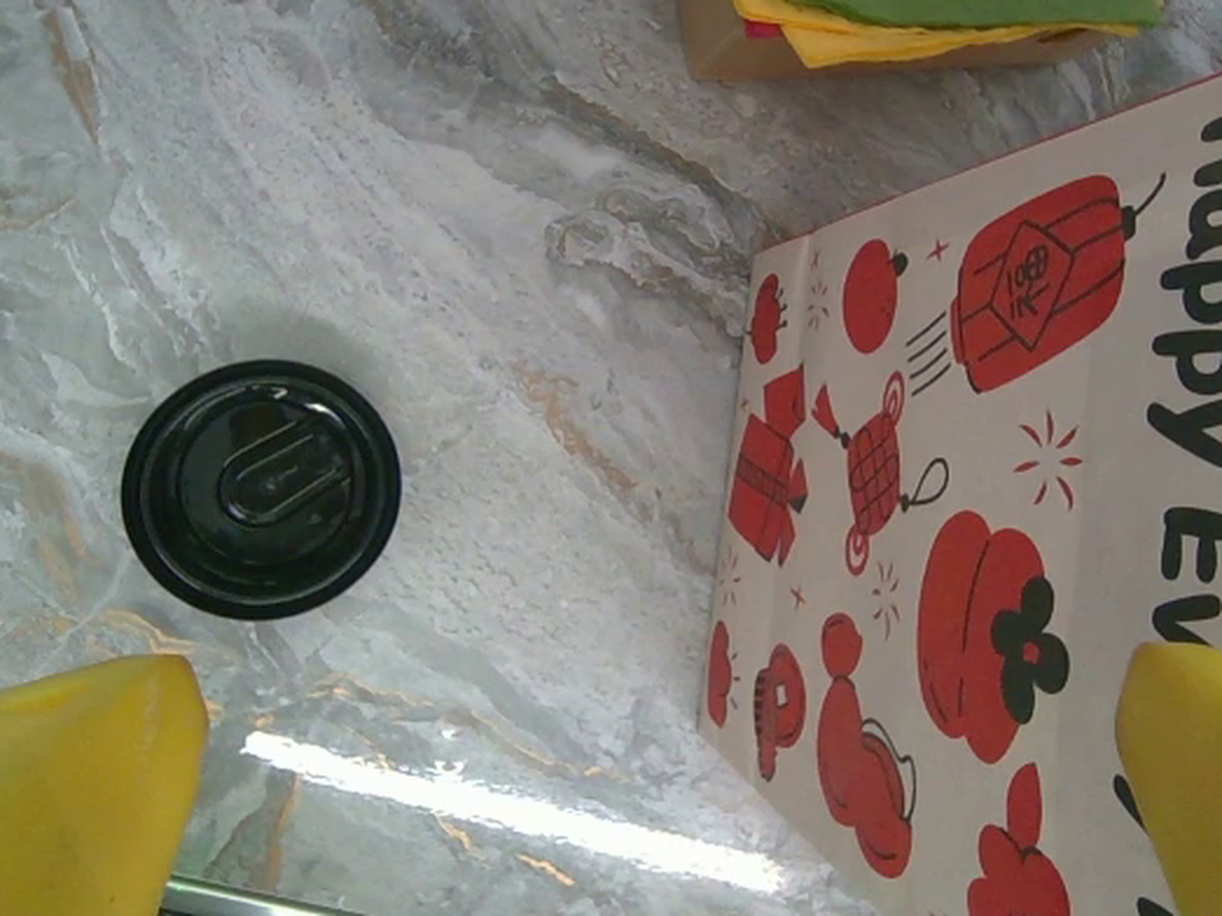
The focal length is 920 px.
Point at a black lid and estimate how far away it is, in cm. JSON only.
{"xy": [260, 477], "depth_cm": 33.1}
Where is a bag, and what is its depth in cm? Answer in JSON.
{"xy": [1059, 391], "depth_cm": 20.2}
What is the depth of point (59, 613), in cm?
32.3
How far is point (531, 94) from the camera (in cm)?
37.8
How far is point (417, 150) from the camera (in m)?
0.364
